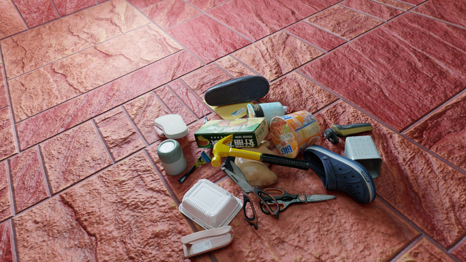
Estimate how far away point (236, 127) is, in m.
1.135
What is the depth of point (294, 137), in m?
1.067
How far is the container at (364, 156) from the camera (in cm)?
103.8
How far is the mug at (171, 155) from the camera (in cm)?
116.0
